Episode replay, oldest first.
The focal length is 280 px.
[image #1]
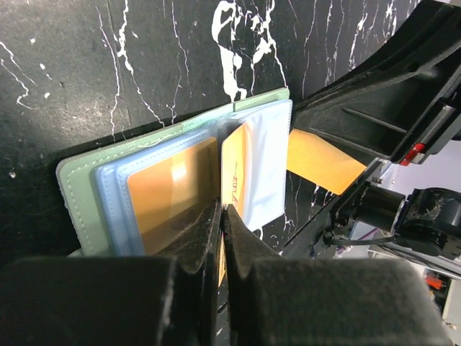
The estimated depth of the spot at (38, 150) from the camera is 10 cm.
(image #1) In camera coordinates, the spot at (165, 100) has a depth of 13 cm.
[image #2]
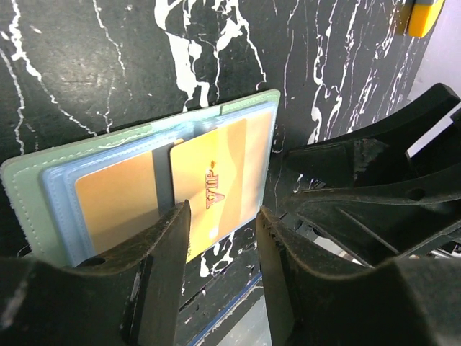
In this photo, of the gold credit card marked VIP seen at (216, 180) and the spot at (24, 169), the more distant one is the gold credit card marked VIP seen at (216, 180).
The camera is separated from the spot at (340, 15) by 22 cm.
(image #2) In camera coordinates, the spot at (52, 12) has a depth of 9 cm.
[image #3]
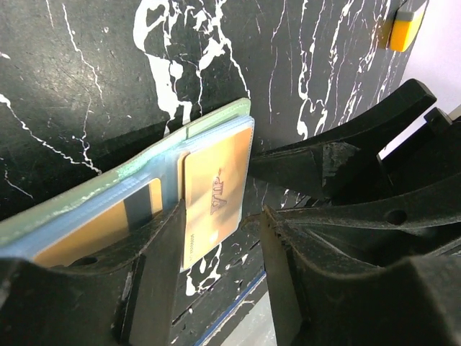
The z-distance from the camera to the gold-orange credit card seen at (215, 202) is 17 cm.
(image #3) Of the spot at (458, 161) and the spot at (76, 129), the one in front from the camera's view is the spot at (76, 129).
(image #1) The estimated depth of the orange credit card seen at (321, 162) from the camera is 23 cm.
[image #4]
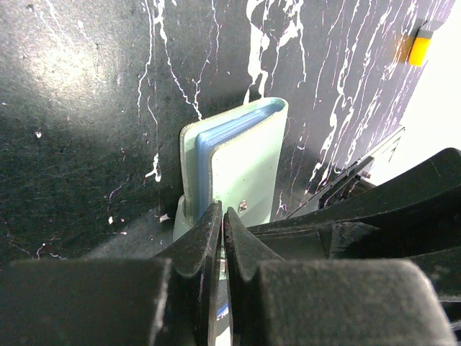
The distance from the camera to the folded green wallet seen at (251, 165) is 16 cm.
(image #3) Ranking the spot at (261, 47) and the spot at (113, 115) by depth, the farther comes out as the spot at (261, 47).
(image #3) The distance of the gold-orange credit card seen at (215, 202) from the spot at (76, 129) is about 9 cm.
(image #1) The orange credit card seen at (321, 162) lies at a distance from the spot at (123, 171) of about 17 cm.
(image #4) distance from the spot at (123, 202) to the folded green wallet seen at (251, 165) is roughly 7 cm
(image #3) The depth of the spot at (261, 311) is 41 cm.
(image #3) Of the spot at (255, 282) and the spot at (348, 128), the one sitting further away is the spot at (255, 282).
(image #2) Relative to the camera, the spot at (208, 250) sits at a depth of 22 cm.
